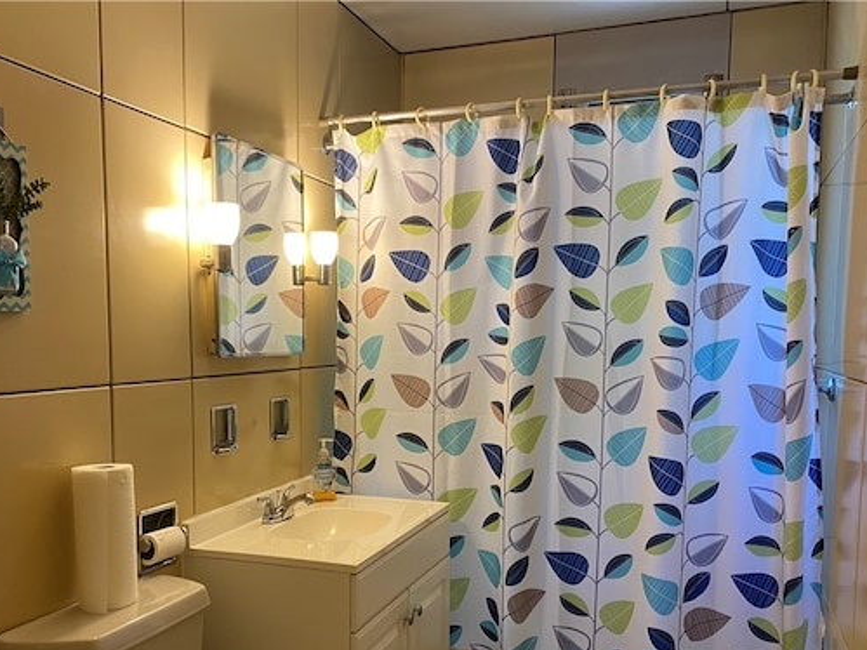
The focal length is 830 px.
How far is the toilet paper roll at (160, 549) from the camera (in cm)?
184.0
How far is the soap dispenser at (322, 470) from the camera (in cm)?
254.9
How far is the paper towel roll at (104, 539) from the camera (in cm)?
159.7
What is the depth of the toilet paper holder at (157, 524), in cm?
185.3
